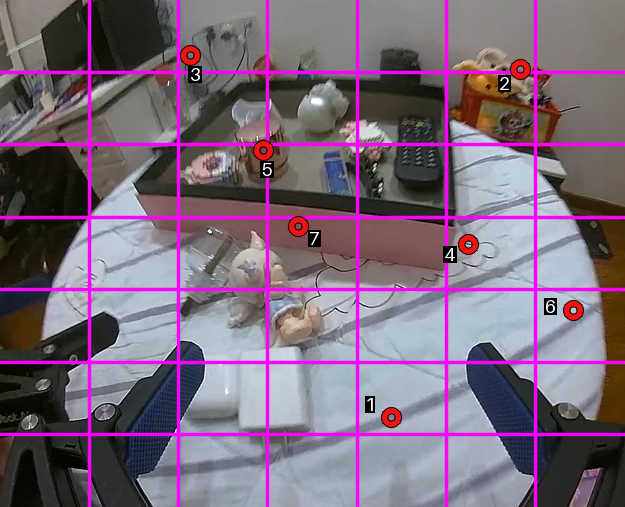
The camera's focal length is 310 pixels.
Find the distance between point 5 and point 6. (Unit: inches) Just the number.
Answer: 12
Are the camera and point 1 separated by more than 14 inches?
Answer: no
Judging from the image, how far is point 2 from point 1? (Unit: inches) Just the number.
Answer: 49
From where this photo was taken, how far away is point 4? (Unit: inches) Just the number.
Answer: 9
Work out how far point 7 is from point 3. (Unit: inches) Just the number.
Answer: 52
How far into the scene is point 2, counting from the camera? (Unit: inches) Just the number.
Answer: 32
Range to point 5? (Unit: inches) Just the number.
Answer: 11
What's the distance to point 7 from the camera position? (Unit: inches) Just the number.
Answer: 9
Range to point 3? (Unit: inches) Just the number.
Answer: 43
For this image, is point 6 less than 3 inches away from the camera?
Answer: no
